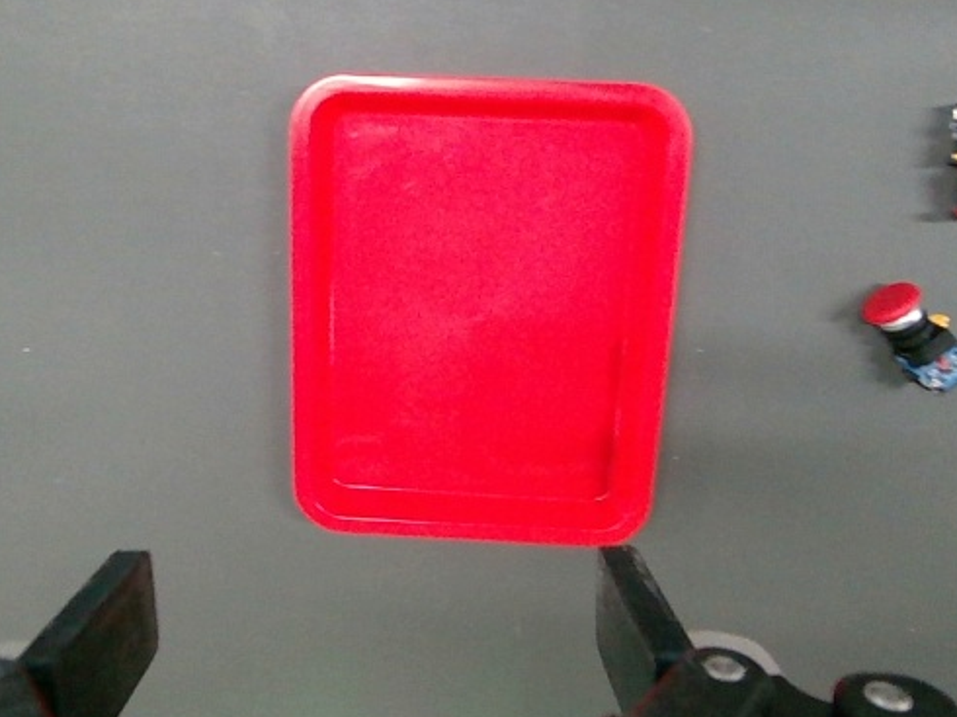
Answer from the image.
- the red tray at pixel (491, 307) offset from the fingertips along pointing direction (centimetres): 39.6
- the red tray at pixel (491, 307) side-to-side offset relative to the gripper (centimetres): 5.7 right
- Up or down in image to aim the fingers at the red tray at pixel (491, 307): up
